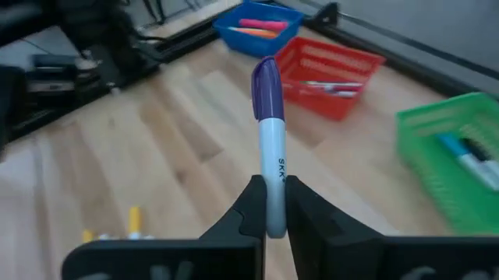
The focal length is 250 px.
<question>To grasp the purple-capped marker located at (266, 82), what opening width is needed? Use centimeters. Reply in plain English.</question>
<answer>For the purple-capped marker located at (266, 82), the width is 1.0cm.</answer>
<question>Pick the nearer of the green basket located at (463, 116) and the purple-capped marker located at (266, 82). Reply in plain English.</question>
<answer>Between the green basket located at (463, 116) and the purple-capped marker located at (266, 82), the one closer to the camera is the purple-capped marker.</answer>
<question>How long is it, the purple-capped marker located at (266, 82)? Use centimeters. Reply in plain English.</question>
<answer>The physical length of the purple-capped marker located at (266, 82) comes to roughly 7.9cm.</answer>
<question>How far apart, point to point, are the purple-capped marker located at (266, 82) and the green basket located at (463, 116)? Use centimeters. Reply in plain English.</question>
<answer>The real-world distance between the purple-capped marker located at (266, 82) and the green basket located at (463, 116) is approximately 33.8cm.</answer>
